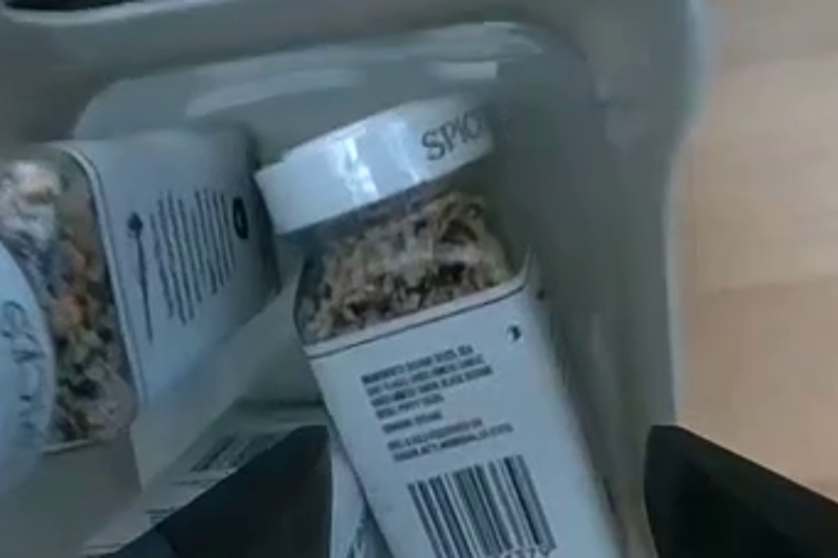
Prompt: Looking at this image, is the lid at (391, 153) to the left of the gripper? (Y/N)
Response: Y

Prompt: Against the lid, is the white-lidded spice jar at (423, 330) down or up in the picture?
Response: Down

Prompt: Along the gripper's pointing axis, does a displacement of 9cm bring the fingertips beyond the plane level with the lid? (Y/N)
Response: Y

